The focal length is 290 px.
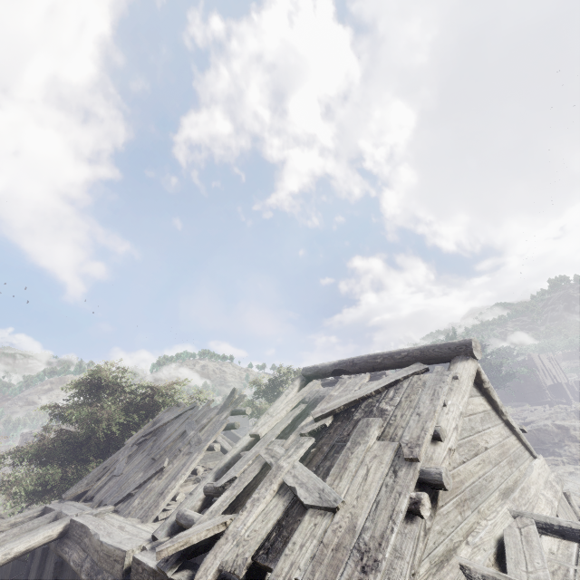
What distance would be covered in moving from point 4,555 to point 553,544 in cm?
1111

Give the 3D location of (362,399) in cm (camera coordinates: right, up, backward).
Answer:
(144, -215, -571)

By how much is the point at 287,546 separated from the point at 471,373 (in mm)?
4167

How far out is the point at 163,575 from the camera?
12.9 feet

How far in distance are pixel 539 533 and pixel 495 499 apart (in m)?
0.61

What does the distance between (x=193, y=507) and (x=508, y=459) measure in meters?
6.51

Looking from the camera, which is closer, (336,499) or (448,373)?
(336,499)

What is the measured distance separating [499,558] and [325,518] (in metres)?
2.52

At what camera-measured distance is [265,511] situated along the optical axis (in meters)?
4.01

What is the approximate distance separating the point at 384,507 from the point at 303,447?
1938mm

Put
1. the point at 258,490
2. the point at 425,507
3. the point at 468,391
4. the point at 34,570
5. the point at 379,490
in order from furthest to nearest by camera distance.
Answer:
the point at 34,570, the point at 468,391, the point at 258,490, the point at 379,490, the point at 425,507

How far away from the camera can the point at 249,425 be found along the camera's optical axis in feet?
251

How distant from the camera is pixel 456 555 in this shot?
348 centimetres

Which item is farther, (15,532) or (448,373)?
(15,532)

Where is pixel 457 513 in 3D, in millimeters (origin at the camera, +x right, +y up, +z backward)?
(2224, -2971, -3857)

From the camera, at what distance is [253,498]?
14.2 feet

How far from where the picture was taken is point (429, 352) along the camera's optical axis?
6238 millimetres

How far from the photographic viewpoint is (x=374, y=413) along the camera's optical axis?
203 inches

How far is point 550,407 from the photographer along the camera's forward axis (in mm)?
47344

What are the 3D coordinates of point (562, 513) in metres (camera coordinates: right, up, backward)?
(6.35, -5.21, -6.77)

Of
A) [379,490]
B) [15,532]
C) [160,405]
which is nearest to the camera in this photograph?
[379,490]

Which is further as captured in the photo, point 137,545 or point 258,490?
point 137,545

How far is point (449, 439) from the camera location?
4070 millimetres
